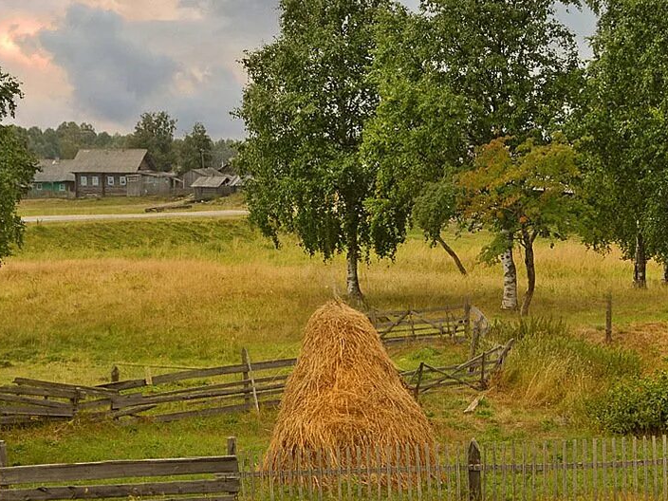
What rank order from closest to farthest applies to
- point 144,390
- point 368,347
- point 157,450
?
point 368,347
point 157,450
point 144,390

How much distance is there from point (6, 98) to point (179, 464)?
25689 millimetres

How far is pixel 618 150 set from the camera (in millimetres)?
35057

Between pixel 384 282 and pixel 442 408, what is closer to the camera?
pixel 442 408

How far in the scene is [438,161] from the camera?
1477 inches

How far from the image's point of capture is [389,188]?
39.0 m

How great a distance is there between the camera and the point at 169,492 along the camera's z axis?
49.9 ft

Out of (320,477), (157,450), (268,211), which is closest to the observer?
(320,477)

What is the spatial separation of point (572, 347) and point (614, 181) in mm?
10421

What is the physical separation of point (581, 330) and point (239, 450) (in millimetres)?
13787

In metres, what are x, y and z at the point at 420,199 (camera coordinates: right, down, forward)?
(3.15, -1.84, 36.07)

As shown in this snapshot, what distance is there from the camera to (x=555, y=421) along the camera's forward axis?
2272cm

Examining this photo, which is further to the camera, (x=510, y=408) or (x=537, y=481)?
(x=510, y=408)

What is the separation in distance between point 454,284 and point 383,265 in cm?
804

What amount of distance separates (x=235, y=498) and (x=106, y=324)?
80.4 feet

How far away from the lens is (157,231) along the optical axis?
68980 millimetres

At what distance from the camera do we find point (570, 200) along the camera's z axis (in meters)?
35.2

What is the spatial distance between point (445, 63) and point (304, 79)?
20.5 feet

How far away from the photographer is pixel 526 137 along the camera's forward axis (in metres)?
37.0

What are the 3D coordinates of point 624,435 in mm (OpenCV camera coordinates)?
(6285, 3988, 21422)

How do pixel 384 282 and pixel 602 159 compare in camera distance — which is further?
pixel 384 282

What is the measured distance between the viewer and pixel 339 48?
40303 millimetres

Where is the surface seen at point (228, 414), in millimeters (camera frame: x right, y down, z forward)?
(-2679, 4151, 25423)
